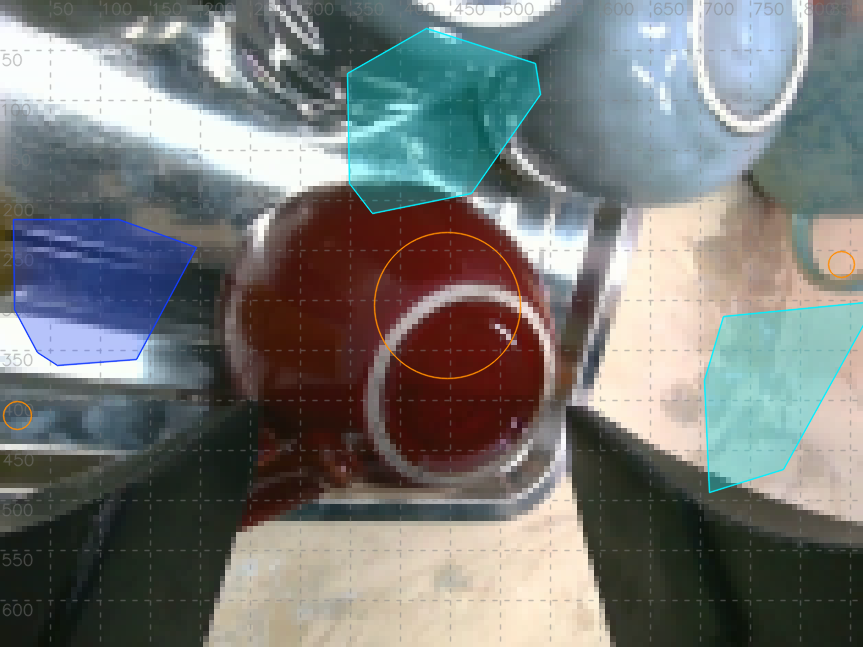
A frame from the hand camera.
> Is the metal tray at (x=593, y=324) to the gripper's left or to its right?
right
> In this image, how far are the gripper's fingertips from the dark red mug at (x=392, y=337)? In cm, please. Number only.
3.5
